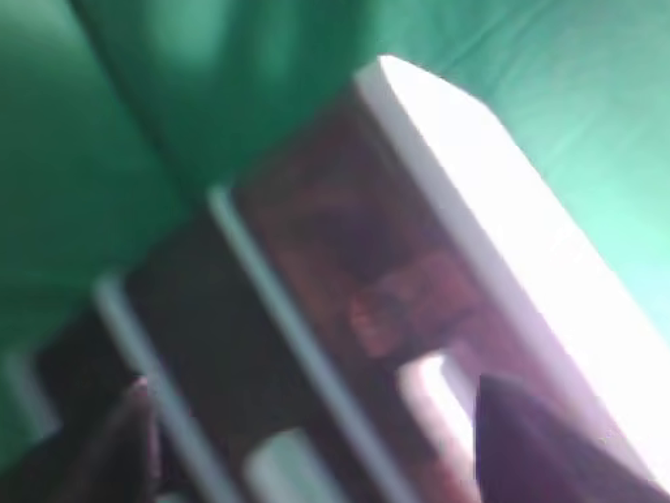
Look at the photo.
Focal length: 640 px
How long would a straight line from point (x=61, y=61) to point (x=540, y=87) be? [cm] 44.4
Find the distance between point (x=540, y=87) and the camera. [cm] 45.0
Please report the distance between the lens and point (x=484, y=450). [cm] 11.2
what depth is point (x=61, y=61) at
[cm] 61.0
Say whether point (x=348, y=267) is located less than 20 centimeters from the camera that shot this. No.
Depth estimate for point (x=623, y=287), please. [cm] 44.3
